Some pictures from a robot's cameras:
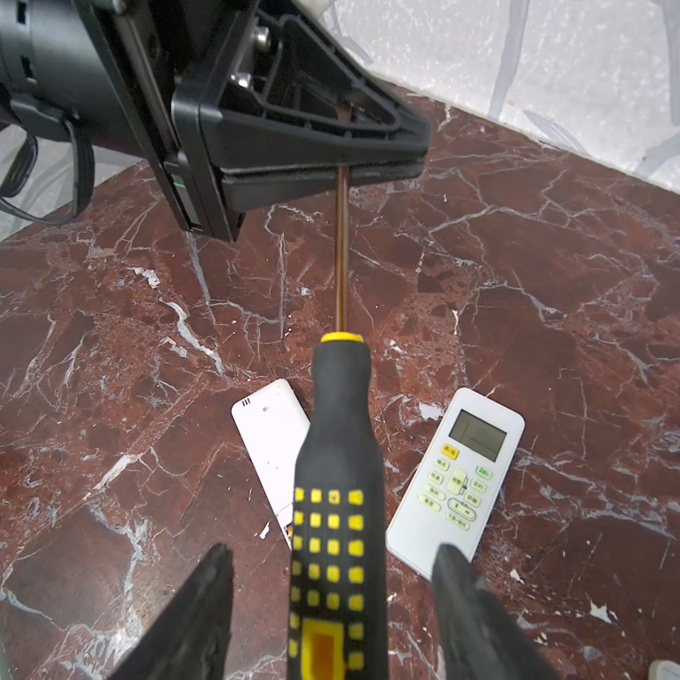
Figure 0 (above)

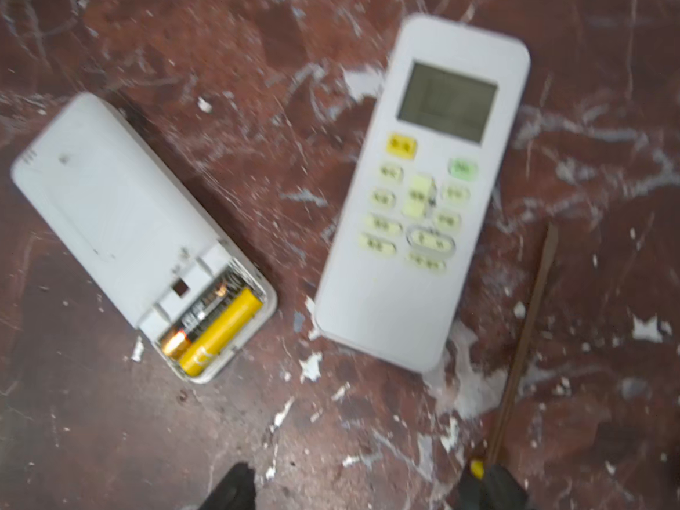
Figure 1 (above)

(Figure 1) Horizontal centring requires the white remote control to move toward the left.
